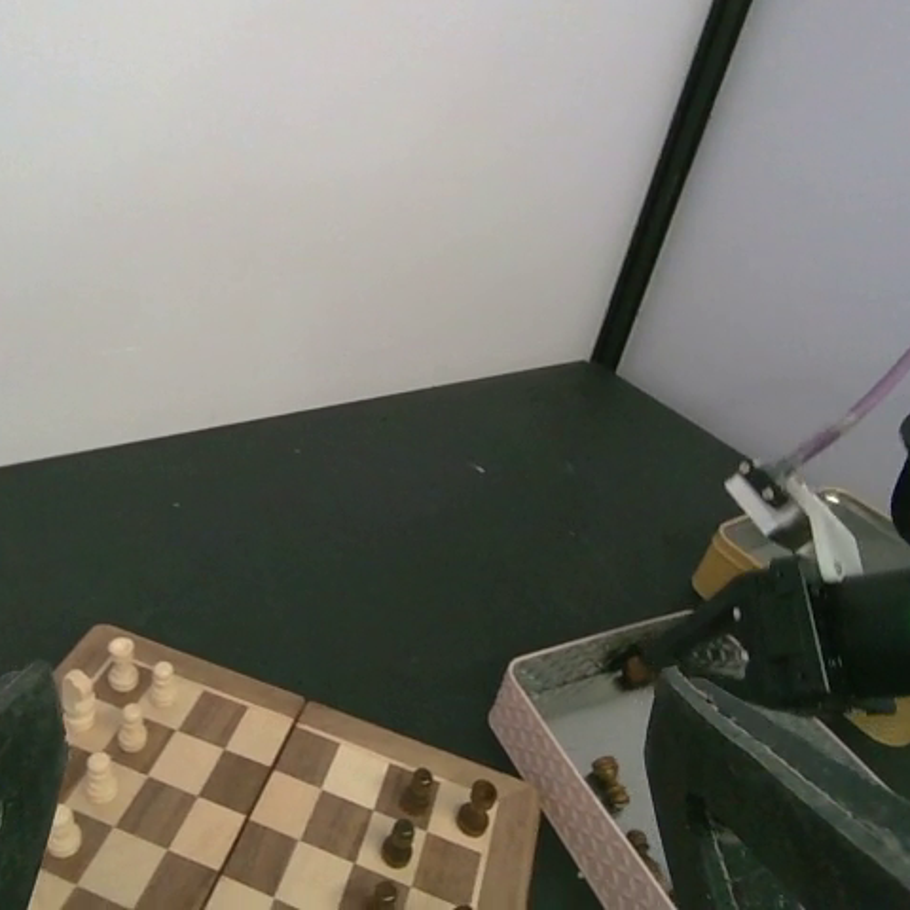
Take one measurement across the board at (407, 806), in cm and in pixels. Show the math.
True size ~ 15.3 cm
Endpoints: (256, 806), (537, 806)
Apparent size = 537 - 256 = 281 px
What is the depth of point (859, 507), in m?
0.656
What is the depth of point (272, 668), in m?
0.494
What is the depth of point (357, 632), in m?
0.529
